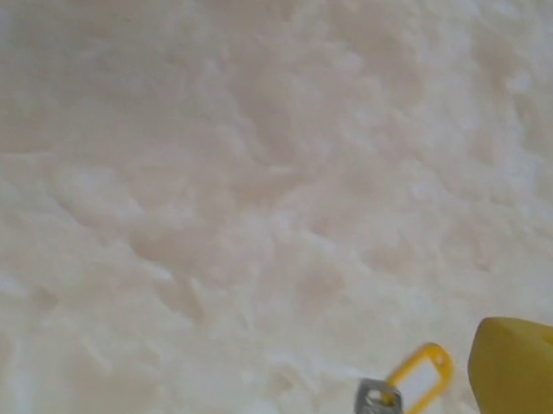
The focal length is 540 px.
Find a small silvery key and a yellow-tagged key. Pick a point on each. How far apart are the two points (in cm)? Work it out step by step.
Small silvery key: pixel (378, 399), depth ≈ 27.4 cm
Yellow-tagged key: pixel (423, 375), depth ≈ 28.5 cm
Difference across the image ≈ 2.9 cm
Depth difference = 28.5 - 27.4 = 1.1 cm
Total distance = √(difference across the image² + depth difference²) = √(2.9² + 1.1²) = 3.1 cm
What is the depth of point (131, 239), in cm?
25.9
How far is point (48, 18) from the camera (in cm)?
27.6
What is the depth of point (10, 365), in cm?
23.0
